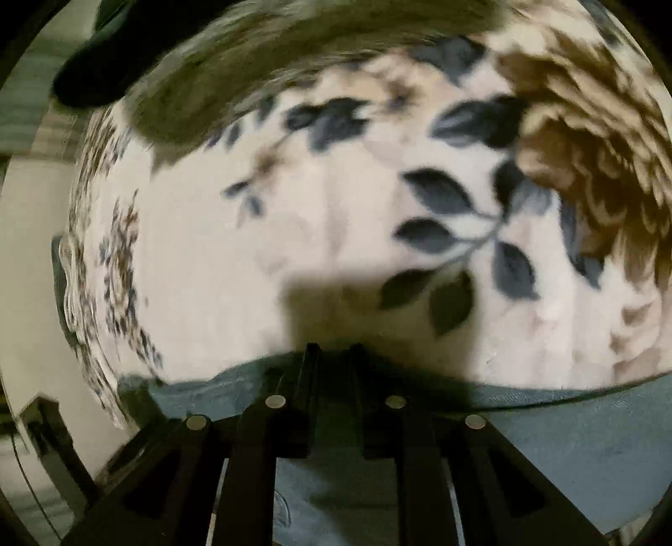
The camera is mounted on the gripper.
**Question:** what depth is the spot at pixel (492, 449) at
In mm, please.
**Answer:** 55 millimeters

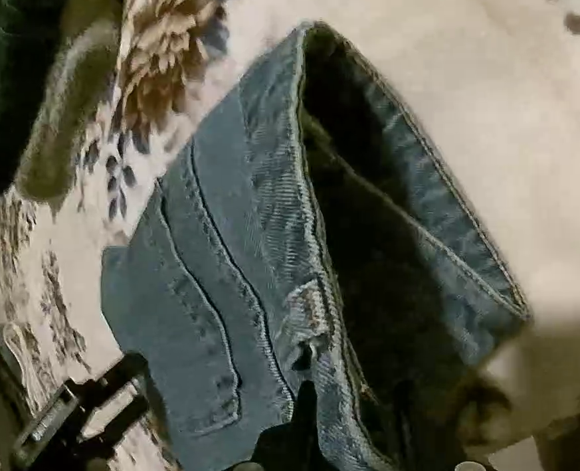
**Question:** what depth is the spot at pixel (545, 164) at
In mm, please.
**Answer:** 166 millimeters

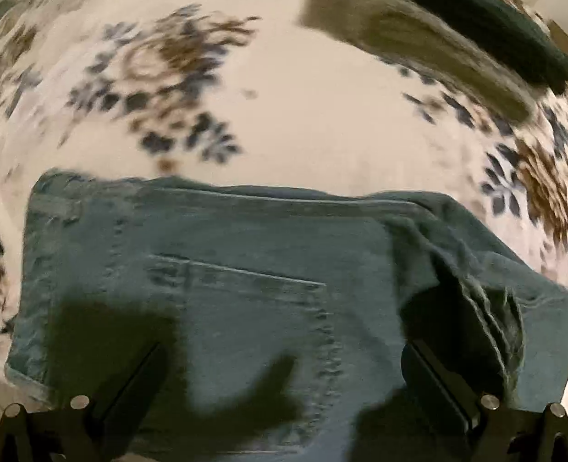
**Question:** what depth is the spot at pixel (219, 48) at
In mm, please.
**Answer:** 203 millimeters

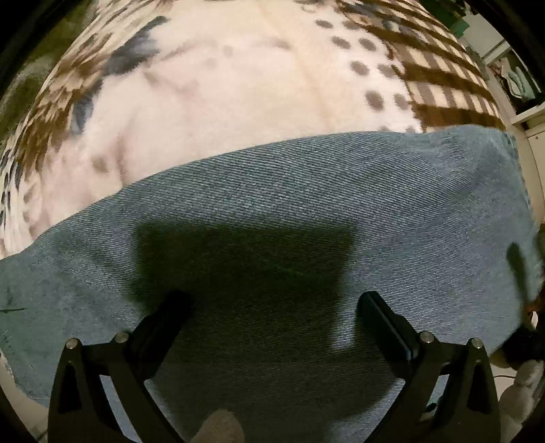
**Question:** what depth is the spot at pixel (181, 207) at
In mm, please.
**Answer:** 89 millimeters

